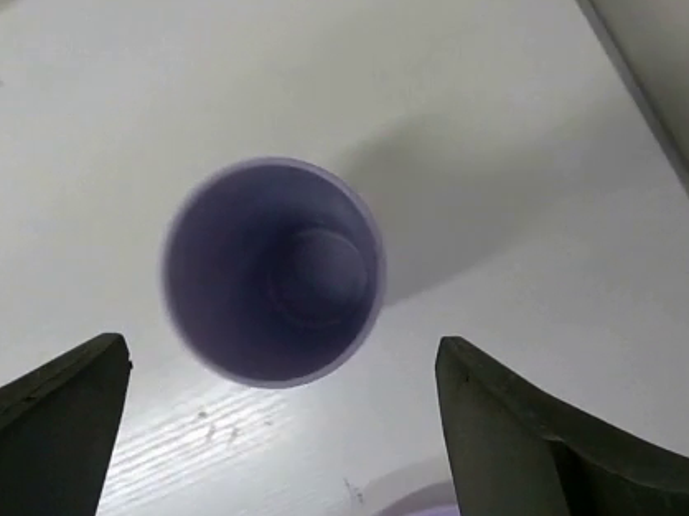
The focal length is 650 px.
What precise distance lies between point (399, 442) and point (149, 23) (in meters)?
0.29

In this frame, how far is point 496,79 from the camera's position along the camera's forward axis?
36.5 cm

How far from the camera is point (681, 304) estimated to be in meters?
0.35

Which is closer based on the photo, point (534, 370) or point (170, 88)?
point (534, 370)

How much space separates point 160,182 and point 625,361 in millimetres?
279

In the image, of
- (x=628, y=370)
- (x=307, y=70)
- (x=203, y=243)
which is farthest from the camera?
(x=307, y=70)

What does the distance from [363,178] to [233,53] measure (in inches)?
4.29

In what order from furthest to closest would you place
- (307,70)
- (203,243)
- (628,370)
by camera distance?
(307,70) → (628,370) → (203,243)

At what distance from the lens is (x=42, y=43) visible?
1.297ft

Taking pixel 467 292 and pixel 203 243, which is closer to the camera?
pixel 203 243

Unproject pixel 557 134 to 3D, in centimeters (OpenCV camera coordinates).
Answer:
(11.6, -6.7, 36.0)

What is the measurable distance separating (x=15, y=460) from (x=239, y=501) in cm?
29.8

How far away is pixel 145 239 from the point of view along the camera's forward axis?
38.1 cm

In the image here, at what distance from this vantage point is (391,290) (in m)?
0.36

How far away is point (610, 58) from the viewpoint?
0.36m

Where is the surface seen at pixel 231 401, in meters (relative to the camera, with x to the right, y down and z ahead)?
(-0.066, 0.083, 0.371)

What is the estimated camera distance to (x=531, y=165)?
361 millimetres

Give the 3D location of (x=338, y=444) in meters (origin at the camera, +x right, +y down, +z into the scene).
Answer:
(-0.004, 0.105, 0.364)

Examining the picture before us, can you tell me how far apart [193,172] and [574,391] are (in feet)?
0.81

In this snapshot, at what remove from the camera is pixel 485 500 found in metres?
0.11

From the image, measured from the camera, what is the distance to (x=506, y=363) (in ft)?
1.17

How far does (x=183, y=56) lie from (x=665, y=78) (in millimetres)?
272
